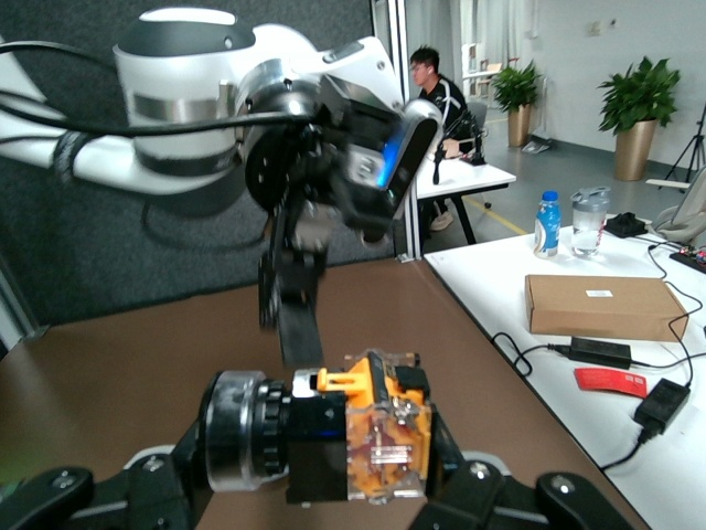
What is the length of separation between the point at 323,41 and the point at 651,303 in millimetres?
1046

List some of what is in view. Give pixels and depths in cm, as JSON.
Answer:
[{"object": "switch", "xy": [364, 436], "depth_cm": 12.0}]

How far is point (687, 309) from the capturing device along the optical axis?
977 millimetres

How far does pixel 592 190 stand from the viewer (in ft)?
3.967

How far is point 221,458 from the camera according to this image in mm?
119

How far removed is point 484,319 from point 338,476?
96.5 centimetres

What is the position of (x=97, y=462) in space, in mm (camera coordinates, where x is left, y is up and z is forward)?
(472, -357, 773)

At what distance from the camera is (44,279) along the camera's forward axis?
1.227m

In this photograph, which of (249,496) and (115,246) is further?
(115,246)

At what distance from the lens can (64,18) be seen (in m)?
1.009

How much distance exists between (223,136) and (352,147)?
12.4 cm

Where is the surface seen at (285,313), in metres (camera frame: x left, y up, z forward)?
(0.054, -0.035, 0.328)

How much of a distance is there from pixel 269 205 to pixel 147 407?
0.754m

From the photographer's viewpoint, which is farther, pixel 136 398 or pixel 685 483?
pixel 136 398

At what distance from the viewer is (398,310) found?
1.110 metres

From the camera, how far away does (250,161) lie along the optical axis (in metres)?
0.306

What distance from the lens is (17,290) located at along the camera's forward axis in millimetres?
1194

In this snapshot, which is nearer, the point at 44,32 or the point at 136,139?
the point at 136,139
